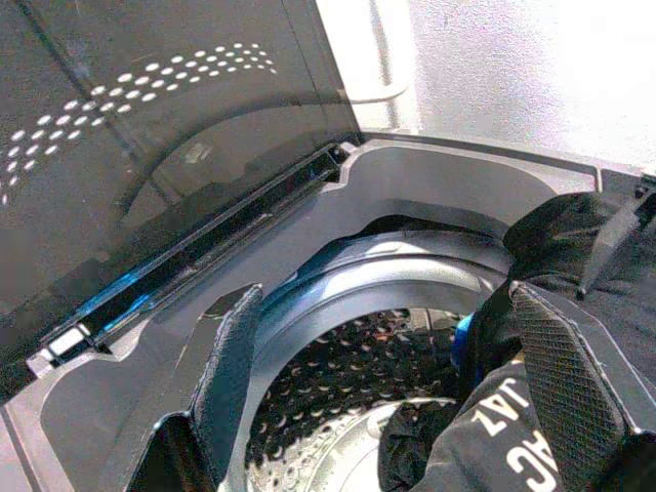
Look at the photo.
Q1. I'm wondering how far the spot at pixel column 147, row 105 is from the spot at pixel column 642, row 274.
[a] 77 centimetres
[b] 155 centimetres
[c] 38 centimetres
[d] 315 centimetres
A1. c

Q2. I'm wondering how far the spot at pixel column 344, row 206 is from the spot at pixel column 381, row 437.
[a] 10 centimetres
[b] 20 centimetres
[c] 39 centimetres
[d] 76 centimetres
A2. c

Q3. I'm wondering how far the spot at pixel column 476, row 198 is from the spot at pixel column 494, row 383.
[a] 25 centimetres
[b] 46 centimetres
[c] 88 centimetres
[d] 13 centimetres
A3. a

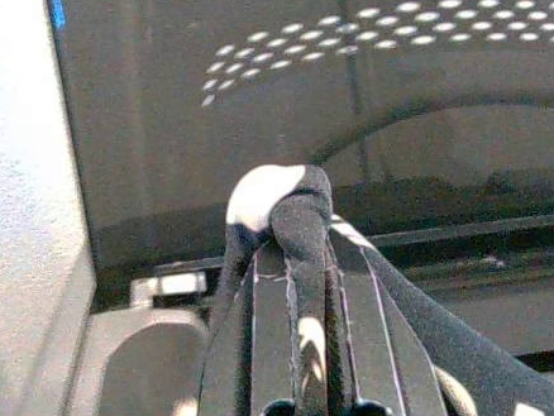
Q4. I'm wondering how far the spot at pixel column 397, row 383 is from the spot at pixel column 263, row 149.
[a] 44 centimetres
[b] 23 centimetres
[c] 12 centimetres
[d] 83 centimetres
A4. b

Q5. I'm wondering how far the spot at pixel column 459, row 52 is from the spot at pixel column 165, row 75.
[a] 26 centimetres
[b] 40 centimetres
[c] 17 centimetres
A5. c

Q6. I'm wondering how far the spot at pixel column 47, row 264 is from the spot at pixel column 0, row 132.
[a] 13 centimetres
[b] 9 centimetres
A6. a

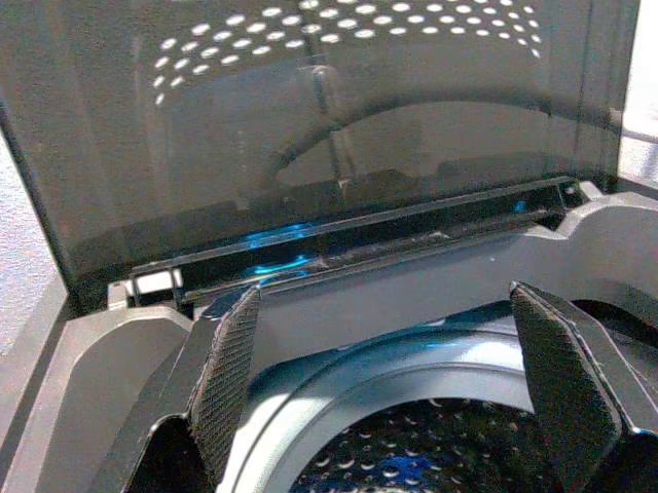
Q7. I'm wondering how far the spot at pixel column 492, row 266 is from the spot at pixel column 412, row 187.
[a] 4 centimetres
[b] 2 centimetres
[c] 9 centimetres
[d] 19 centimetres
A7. c

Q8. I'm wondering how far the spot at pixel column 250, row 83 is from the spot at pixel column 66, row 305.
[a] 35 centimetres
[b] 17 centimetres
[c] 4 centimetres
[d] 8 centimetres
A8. b

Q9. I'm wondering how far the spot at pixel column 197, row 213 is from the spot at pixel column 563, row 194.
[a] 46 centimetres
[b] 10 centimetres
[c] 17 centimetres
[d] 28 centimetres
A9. d

